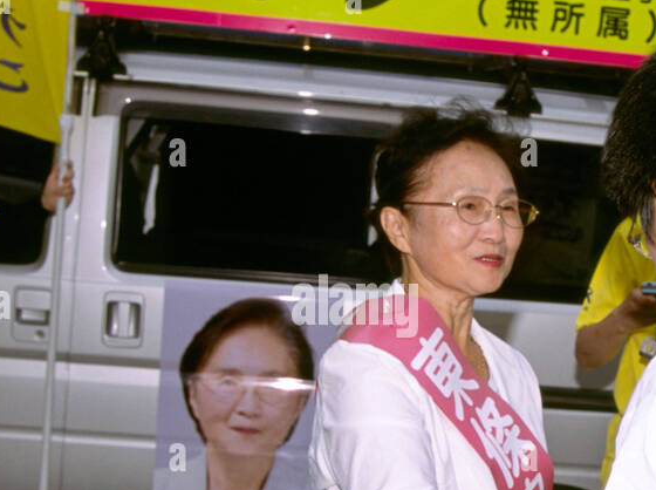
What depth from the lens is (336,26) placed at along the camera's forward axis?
4.58 metres

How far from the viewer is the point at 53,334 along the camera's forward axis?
416 cm

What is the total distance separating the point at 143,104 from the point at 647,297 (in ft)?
6.21

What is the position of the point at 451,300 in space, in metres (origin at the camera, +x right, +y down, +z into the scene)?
(0.22, 0.10, 2.22)

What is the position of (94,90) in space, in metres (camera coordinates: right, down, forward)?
(-0.80, -0.52, 4.44)

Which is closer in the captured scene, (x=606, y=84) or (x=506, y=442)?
(x=506, y=442)

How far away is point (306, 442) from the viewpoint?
4431 millimetres

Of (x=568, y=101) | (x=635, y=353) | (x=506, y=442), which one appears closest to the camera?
(x=506, y=442)

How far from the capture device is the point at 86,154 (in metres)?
4.47

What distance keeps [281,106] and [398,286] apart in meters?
2.29

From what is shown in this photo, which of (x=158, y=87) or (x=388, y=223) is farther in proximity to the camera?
(x=158, y=87)

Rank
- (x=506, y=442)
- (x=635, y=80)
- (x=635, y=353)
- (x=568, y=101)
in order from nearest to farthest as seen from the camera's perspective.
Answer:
(x=635, y=80) → (x=506, y=442) → (x=635, y=353) → (x=568, y=101)

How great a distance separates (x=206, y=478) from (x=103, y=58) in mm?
1475

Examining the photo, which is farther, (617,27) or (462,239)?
(617,27)

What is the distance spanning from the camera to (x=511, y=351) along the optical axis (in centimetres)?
239

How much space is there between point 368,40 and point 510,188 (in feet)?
8.06

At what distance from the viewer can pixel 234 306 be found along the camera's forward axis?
14.5 ft

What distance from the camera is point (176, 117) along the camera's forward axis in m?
4.46

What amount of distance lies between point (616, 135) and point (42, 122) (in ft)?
9.56

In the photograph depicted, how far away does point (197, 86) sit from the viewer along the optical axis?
4.42 m

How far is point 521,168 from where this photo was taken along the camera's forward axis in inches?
93.7

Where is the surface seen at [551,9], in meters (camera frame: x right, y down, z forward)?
(0.81, -0.84, 4.68)

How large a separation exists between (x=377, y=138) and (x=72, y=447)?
4.99 feet
